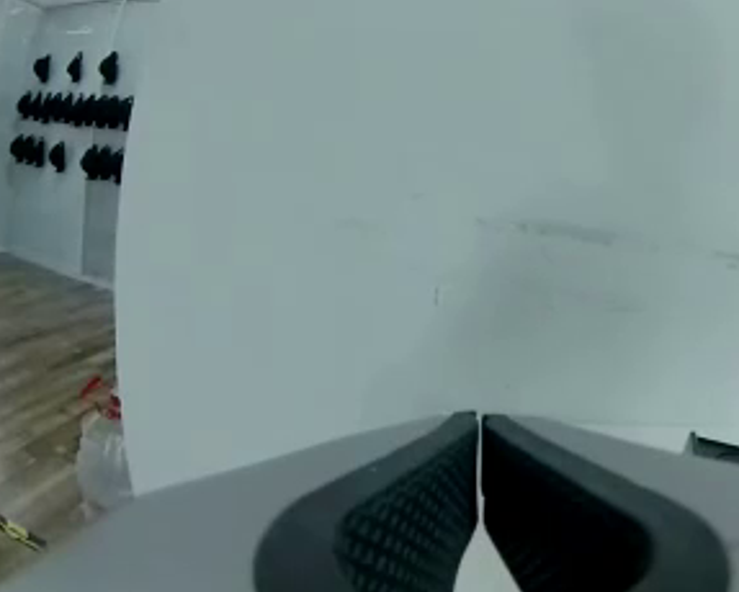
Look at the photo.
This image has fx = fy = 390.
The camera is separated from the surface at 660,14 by 36.4 centimetres.
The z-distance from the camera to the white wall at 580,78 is 42.2 centimetres.
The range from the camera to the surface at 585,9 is 39.4 centimetres.
